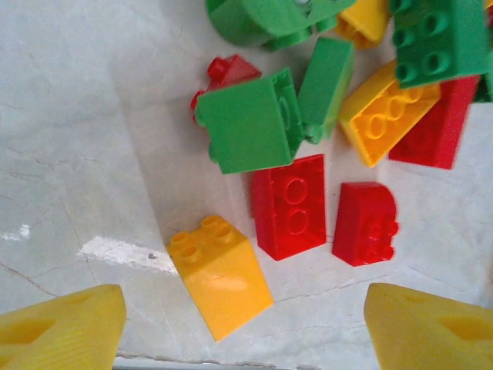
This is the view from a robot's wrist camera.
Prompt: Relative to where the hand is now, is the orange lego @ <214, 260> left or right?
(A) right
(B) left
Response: B

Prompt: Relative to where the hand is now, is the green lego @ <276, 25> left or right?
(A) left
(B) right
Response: B

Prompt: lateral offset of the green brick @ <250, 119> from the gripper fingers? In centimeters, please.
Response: Right: 0.2 centimetres.

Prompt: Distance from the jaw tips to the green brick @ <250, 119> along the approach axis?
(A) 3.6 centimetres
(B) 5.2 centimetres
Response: A

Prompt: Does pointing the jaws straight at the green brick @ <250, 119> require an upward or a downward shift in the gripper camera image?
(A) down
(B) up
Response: B

